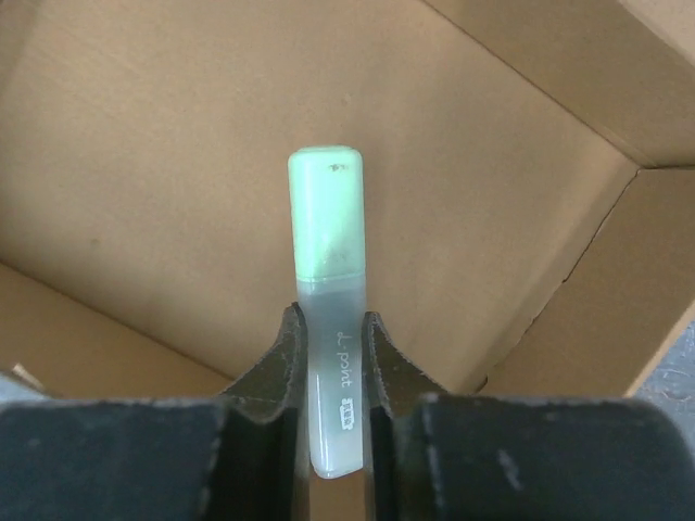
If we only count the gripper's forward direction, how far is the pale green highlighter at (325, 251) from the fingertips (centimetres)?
0.7 cm
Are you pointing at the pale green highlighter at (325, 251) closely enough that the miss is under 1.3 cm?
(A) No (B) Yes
(A) No
